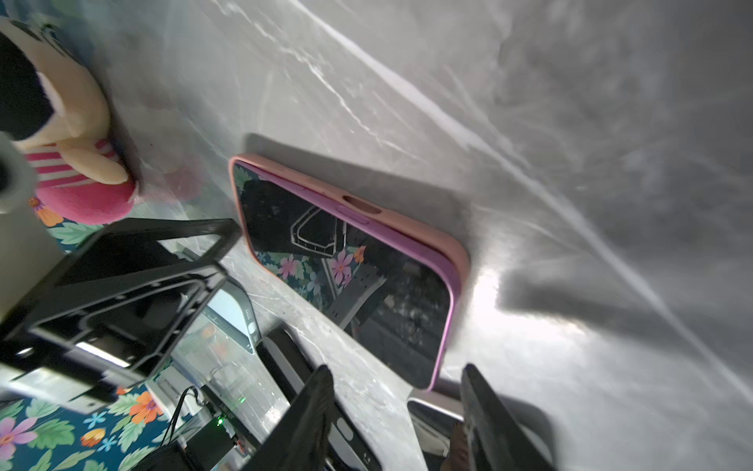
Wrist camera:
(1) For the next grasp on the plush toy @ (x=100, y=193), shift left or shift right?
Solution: Left.
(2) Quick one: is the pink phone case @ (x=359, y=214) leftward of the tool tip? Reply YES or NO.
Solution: YES
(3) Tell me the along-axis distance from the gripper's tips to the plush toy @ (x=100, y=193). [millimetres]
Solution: Approx. 203mm.
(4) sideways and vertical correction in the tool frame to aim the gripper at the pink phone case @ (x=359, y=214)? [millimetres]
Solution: Move 13mm left and 41mm up.
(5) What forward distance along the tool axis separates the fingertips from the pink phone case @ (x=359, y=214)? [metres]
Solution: I'd say 0.043m.
